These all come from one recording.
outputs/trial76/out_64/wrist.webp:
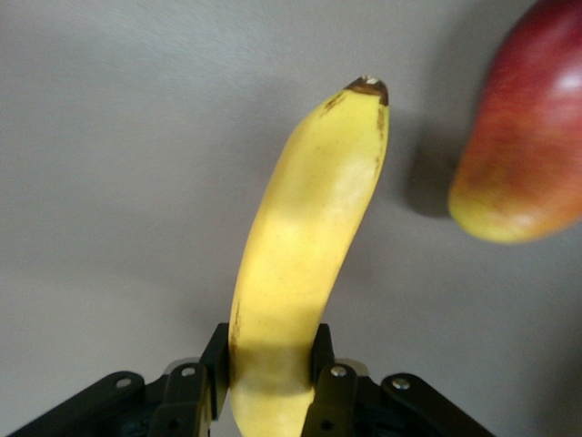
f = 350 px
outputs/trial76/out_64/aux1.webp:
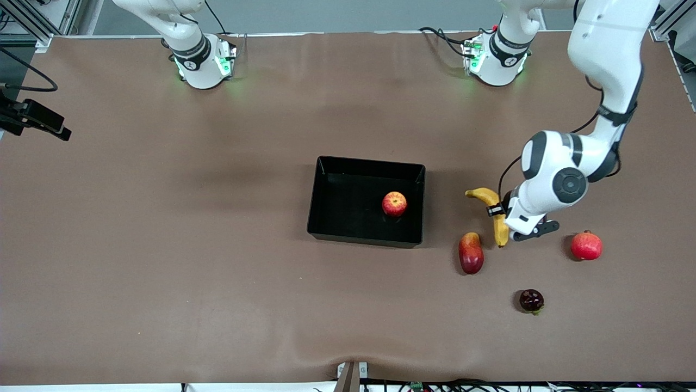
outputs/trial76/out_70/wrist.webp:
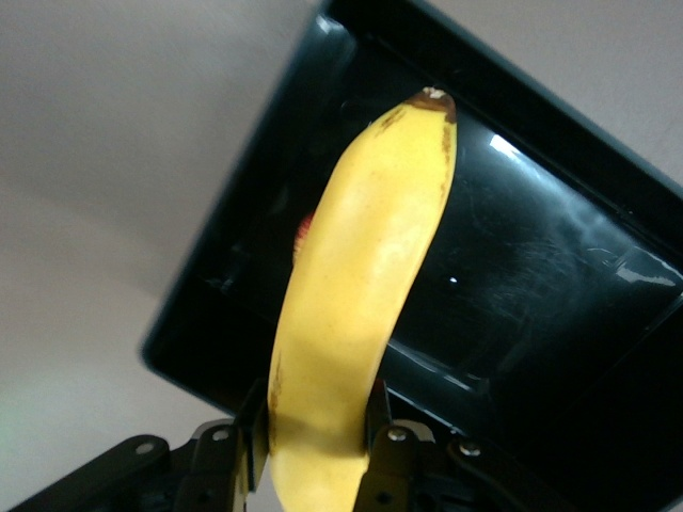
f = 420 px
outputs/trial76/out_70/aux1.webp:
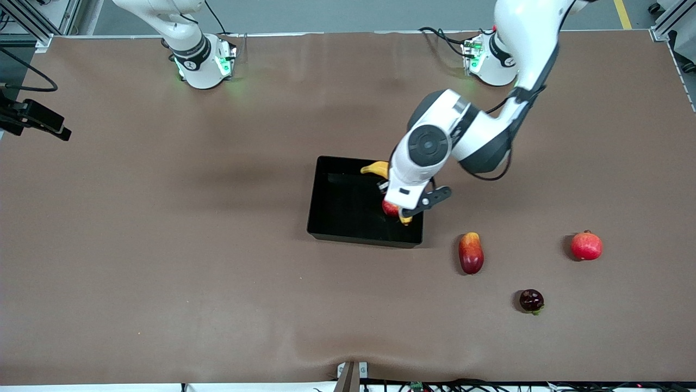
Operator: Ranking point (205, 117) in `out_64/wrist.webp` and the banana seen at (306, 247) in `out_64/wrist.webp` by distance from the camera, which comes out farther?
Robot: Point (205, 117) in `out_64/wrist.webp`.
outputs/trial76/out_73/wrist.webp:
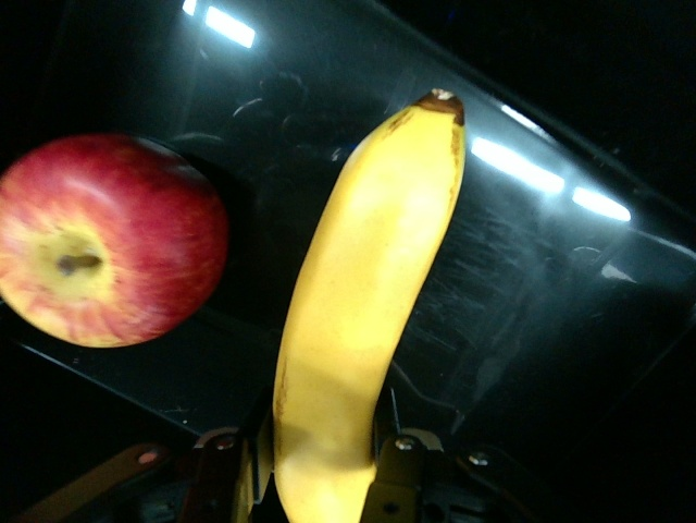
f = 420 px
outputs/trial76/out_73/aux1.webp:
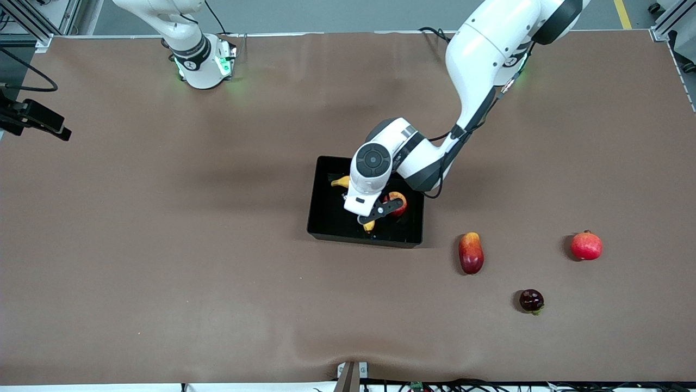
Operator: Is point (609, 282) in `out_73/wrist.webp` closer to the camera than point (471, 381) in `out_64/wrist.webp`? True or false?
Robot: True.
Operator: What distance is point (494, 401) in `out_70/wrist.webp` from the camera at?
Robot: 13.7 inches.
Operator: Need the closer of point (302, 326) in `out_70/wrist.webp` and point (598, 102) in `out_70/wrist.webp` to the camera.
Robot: Point (302, 326) in `out_70/wrist.webp`.
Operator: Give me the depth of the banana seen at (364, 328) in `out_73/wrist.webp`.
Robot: 4.8 inches.
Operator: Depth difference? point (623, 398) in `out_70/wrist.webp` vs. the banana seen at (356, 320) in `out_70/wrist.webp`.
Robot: 7.4 inches.
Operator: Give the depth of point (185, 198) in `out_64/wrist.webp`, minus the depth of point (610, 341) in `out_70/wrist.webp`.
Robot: -4.7 inches.
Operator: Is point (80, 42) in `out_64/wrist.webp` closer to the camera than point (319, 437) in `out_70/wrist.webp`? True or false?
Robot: False.
